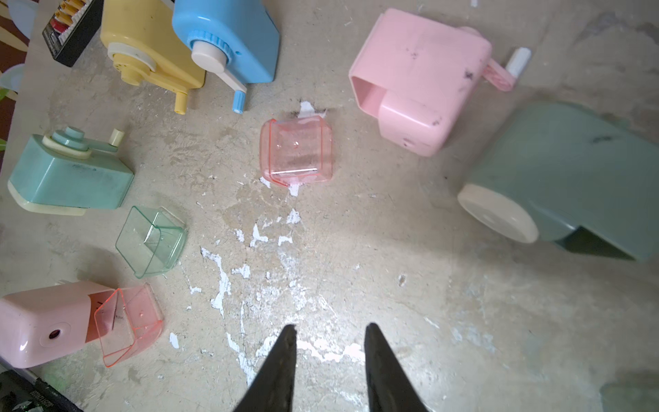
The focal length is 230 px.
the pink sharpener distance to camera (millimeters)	147
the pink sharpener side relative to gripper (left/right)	right
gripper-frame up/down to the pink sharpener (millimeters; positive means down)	-89
